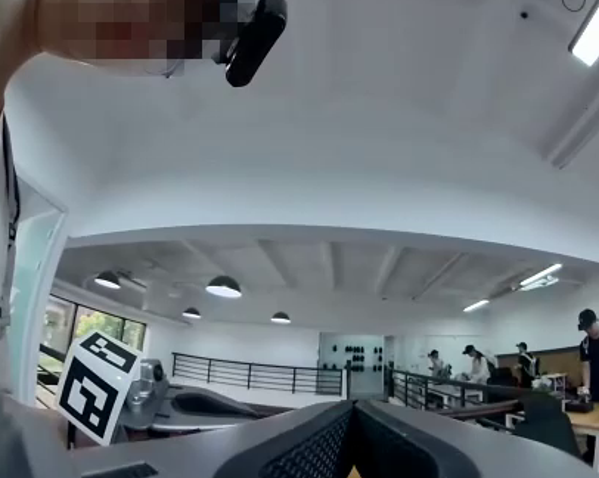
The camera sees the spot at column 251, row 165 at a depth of 1.9 m.
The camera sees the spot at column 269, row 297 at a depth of 6.7 m.
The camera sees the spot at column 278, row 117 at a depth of 2.3 m.
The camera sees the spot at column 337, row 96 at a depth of 2.3 m.
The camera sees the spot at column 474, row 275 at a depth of 4.0 m.
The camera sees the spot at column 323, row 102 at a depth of 2.3 m.
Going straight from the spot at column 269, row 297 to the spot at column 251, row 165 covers 5.4 m.
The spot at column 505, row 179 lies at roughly 1.5 m from the camera.
